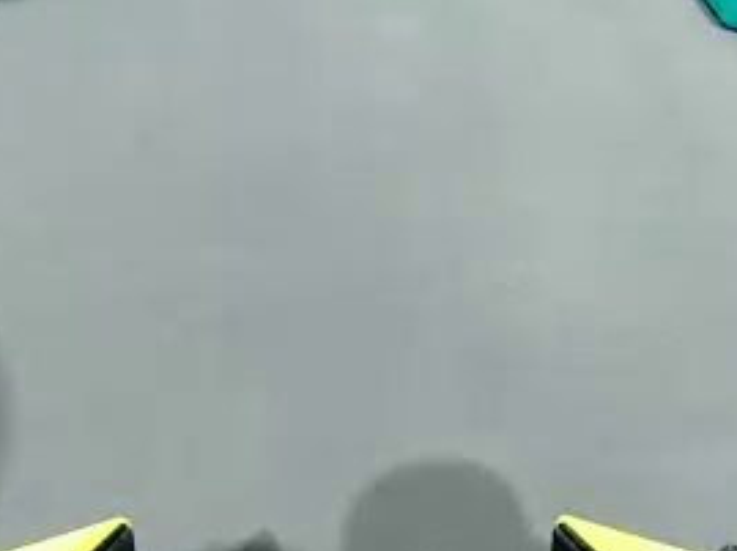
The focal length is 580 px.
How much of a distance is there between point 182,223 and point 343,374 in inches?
4.22

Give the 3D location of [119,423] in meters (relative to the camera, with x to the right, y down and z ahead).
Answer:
(-0.102, 0.060, 0.217)

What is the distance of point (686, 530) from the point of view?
20.5 cm

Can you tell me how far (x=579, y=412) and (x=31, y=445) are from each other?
9.23 inches

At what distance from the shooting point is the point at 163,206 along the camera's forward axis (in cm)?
27.0

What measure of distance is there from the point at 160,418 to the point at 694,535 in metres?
0.23

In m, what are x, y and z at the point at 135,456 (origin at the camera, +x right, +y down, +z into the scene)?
(-0.093, 0.071, 0.211)

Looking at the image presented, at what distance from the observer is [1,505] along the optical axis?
19.5 cm

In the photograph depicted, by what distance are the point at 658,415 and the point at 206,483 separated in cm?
19.5

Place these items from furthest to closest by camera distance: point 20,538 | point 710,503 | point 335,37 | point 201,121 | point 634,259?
point 335,37 → point 201,121 → point 634,259 → point 710,503 → point 20,538

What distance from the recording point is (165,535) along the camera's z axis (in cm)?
19.7

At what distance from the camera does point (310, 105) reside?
0.31 meters

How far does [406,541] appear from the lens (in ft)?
0.66

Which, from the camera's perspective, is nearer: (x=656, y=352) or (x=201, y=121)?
(x=656, y=352)

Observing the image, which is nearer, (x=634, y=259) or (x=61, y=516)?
(x=61, y=516)

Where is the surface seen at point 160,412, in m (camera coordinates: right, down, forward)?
(-0.085, 0.055, 0.221)

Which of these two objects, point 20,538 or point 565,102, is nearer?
point 20,538

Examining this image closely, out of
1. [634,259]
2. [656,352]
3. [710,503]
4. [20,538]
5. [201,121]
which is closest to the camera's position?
[20,538]

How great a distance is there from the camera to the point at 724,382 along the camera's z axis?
23.9 centimetres

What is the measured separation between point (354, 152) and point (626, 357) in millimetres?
165

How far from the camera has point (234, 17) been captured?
0.34 meters

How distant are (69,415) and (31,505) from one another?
0.141 ft

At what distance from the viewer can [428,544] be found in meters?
0.20
